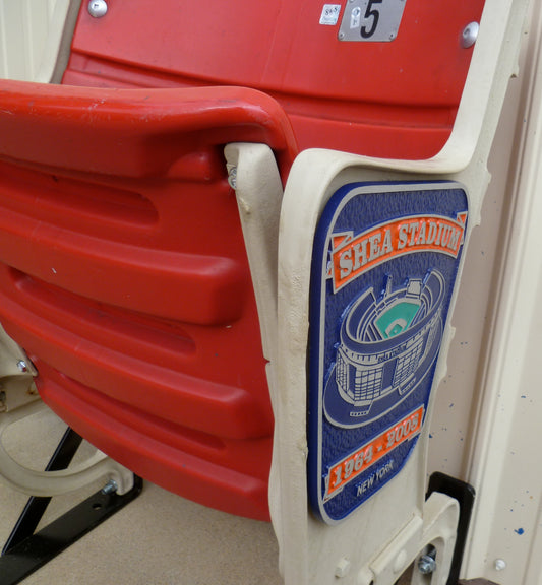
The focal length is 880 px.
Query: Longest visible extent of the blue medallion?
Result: 11.0 in
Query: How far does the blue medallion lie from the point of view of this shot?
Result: 28.0 in
